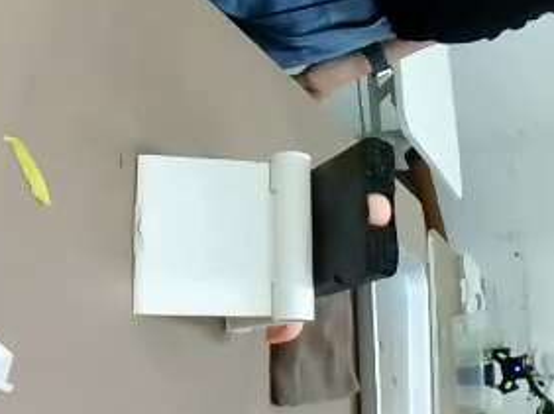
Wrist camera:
the white stand located at (222, 226) span across: 11.0 cm
the white stand located at (222, 226) depth from viewpoint: 44.4 cm
